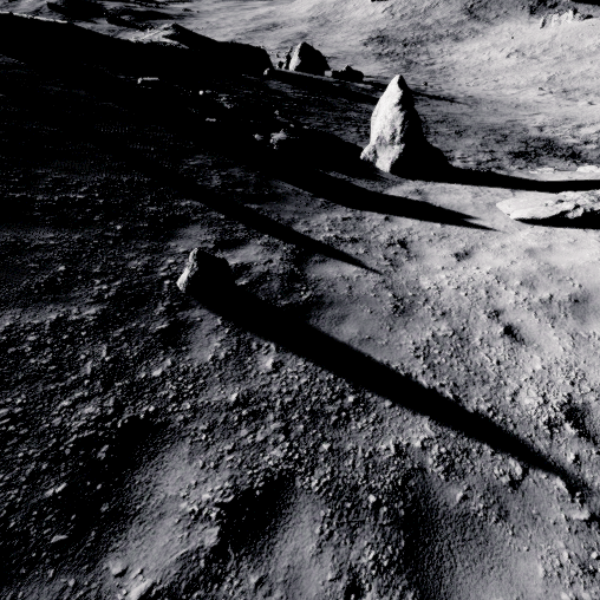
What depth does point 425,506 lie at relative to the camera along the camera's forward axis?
2851mm

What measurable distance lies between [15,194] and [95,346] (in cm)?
341

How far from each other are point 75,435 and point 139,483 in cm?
64

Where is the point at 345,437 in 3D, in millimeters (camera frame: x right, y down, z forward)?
(380, 1177, 3224)

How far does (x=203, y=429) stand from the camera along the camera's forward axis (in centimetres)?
299

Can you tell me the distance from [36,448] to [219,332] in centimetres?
190

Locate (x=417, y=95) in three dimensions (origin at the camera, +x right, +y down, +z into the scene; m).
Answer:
(10.28, -18.07, 34.36)

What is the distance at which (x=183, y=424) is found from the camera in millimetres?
2980

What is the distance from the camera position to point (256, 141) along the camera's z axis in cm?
1192

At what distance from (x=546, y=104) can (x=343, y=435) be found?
4388cm

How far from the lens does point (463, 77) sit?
189 ft

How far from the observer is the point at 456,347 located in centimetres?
468

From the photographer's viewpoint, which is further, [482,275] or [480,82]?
[480,82]

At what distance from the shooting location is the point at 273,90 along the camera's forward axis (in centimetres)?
2211

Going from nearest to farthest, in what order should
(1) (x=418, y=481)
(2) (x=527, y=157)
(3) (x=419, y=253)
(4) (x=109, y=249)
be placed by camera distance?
1. (1) (x=418, y=481)
2. (4) (x=109, y=249)
3. (3) (x=419, y=253)
4. (2) (x=527, y=157)

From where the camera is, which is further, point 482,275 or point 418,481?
point 482,275

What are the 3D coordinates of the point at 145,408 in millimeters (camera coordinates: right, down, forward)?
(-1274, 892, 3032)

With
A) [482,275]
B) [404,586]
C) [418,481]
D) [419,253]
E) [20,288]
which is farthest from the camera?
[419,253]

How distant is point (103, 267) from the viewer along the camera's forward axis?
448cm

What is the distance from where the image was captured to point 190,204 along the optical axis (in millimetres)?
6730

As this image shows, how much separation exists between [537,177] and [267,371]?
1481cm

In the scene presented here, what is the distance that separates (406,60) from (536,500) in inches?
3240

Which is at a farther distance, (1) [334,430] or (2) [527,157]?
(2) [527,157]
